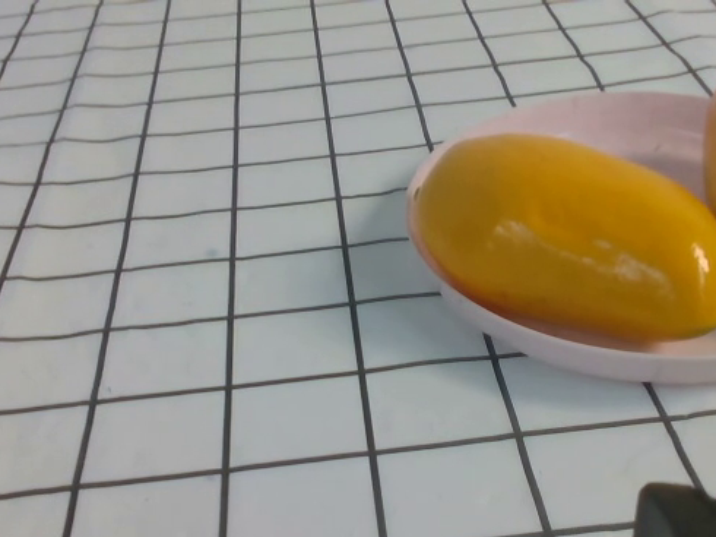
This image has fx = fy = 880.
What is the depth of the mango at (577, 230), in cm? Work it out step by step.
Actual size ≈ 6.4 cm
Opposite edges: (558, 324), (594, 149)
Size in pixels = √((594 − 558)² + (324 − 149)²) = 179 px
Distance from the camera = focal length × actual size ÷ size in pixels = 880 × 6.4 ÷ 179 = 31.5 cm
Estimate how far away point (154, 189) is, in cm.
42.3
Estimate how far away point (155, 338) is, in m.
0.339
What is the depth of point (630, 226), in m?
0.285
